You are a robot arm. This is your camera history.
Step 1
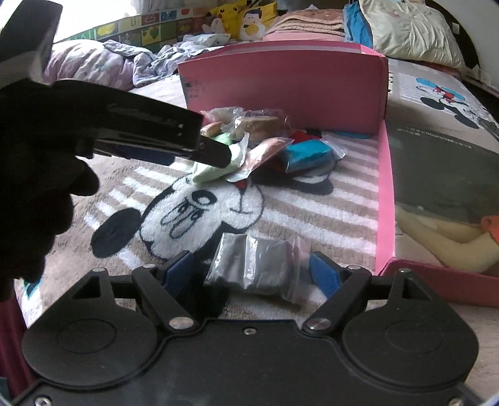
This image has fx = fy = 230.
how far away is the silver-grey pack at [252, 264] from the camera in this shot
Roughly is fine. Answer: 14cm
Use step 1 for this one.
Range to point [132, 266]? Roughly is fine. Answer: 17cm
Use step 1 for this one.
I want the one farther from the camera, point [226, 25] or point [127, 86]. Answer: point [226, 25]
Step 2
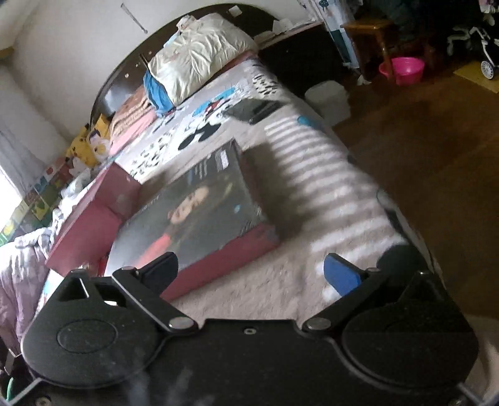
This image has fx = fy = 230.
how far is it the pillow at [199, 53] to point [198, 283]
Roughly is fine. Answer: 126cm
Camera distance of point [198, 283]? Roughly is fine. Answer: 21cm
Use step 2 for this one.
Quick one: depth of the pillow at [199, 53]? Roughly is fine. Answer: 108cm
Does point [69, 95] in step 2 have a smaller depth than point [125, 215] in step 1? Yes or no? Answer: no
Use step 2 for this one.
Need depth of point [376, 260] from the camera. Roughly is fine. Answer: 15cm
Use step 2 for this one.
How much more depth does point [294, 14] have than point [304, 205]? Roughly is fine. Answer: 111cm
